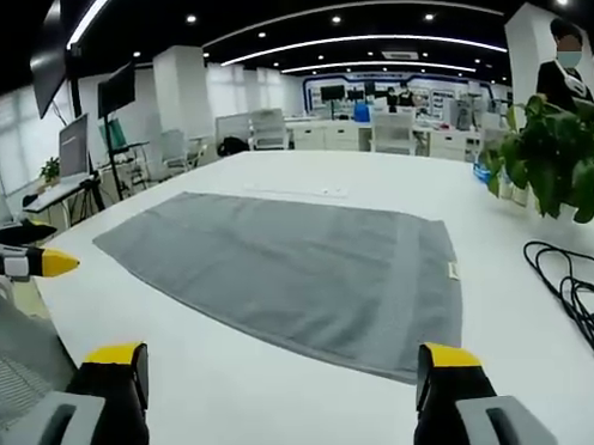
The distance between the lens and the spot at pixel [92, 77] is 2980 millimeters.
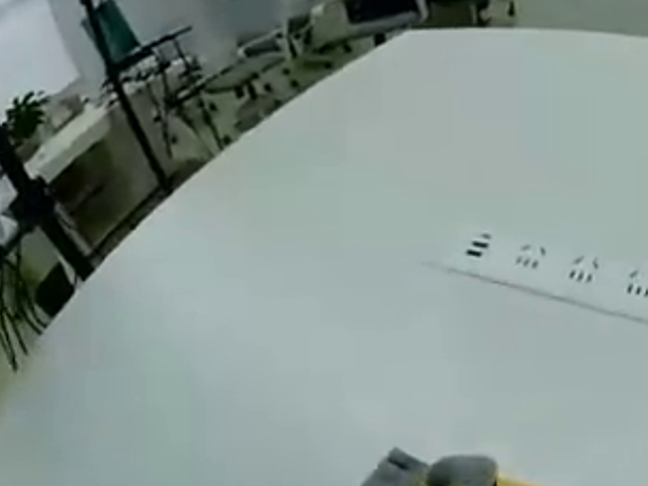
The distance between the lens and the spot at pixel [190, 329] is 408 millimeters.
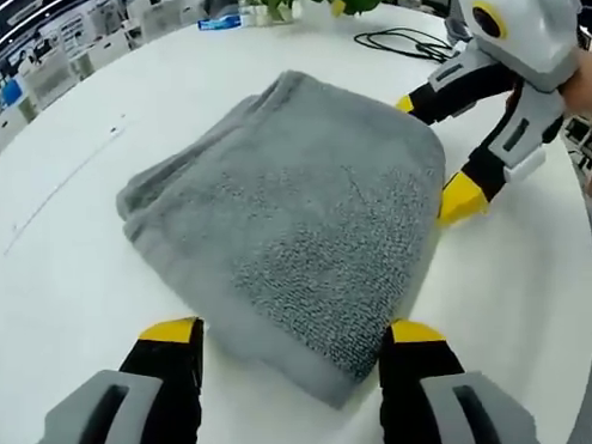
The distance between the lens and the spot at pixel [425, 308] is 131 millimeters.
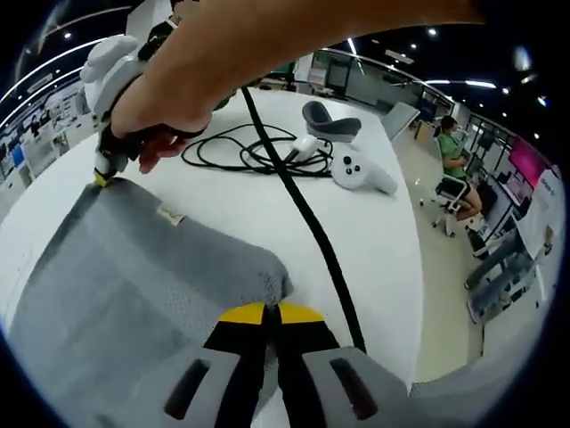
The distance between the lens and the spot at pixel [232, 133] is 437 millimeters.
